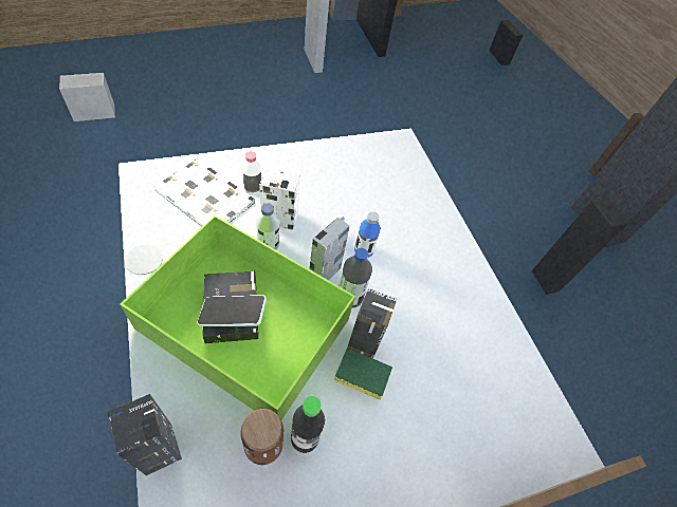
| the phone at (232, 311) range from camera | 101.3 centimeters. |
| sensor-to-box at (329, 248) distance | 103.4 centimeters. |
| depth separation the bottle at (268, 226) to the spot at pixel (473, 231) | 134.1 centimeters. |
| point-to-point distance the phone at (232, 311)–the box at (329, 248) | 25.8 centimeters. |
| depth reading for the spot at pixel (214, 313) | 102.2 centimeters. |
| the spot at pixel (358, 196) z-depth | 135.7 centimeters. |
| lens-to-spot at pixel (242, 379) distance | 100.3 centimeters. |
